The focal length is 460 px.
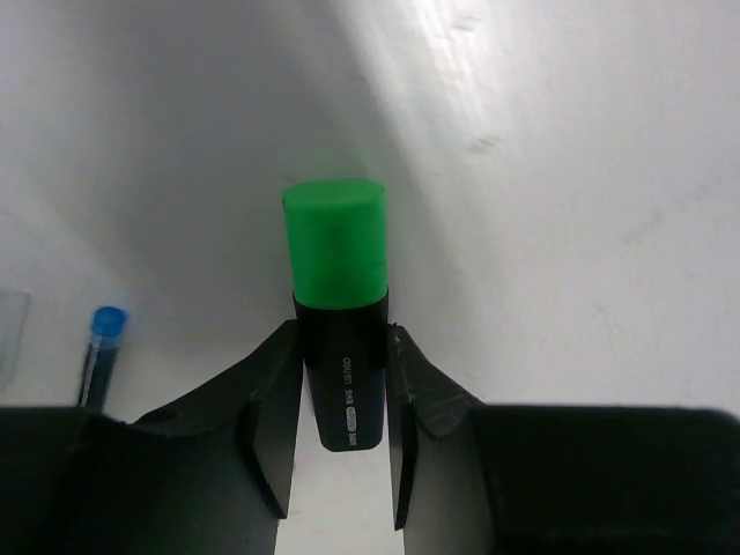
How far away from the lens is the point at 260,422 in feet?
0.307

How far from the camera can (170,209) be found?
12.8 centimetres

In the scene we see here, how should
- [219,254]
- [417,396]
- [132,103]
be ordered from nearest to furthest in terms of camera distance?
[417,396]
[132,103]
[219,254]

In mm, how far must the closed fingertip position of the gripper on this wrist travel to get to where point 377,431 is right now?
39

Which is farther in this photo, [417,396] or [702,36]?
[702,36]

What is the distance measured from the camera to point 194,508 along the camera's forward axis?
0.206ft

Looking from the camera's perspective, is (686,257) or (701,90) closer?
(701,90)

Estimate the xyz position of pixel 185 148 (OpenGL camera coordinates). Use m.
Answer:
(-0.046, 0.035, -0.119)

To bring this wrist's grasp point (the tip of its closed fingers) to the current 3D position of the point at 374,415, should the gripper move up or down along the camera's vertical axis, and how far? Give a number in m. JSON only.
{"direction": "down", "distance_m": 0.029}

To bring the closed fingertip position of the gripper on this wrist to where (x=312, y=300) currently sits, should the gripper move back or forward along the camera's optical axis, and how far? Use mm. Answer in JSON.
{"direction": "back", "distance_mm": 21}

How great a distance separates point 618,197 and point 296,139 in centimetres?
9.8

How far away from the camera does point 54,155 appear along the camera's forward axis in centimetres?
11.7

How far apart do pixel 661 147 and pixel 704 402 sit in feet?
0.442

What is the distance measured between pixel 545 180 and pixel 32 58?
0.135 meters

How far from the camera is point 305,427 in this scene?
0.187m

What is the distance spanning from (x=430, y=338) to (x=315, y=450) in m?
0.076

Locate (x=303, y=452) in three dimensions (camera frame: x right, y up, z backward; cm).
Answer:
(-2.5, -7.4, -19.6)

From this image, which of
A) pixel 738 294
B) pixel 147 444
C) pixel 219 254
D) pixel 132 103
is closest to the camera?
pixel 147 444

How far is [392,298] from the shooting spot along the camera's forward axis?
0.502 feet

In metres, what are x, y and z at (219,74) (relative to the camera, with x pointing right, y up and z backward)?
(-0.035, 0.050, -0.110)

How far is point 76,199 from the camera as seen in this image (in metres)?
0.124

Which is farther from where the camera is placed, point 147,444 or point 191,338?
point 191,338

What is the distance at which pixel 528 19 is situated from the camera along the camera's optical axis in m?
0.108

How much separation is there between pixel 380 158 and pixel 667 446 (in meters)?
0.105

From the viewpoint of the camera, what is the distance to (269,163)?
123mm

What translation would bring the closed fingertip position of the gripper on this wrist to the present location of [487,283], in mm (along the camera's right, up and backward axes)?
(48, 16, -3)

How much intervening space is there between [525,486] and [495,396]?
0.520 ft
